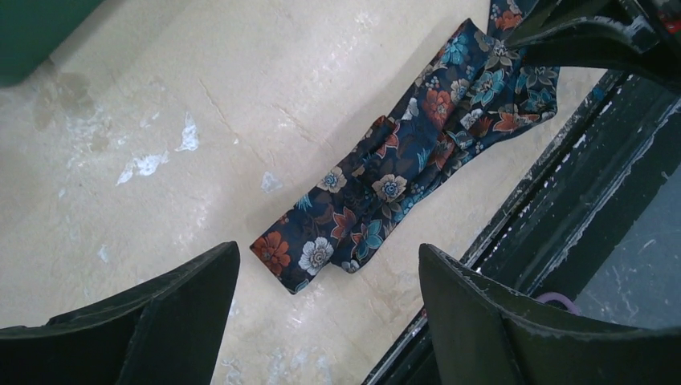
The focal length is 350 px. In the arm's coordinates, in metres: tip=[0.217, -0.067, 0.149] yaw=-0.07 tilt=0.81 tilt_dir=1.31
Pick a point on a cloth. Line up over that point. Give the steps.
Cloth: at (479, 98)
Going straight down, the gripper lands at: (306, 222)
Offset right in the image ≈ 0.143 m
Offset up in the image ≈ 0.098 m
Image right, in the arm's axes = (cos(yaw), sin(yaw)) = (cos(-0.07), sin(-0.07)) = (0.998, -0.070)
Image up, in the arm's axes = (-sin(yaw), cos(yaw)) = (0.070, 0.998)
Move = offset right * image right + offset up * image up = 0.143 * (0.998, -0.070) + 0.098 * (0.070, 0.998) = (0.150, 0.088) m
New position = tip + move = (0.217, -0.067) + (0.150, 0.088) = (0.367, 0.021) m
Length of the move = sqrt(0.150^2 + 0.088^2) = 0.174 m
Lined up to begin with (within 0.02 m)? 0.174 >= 0.02, so no
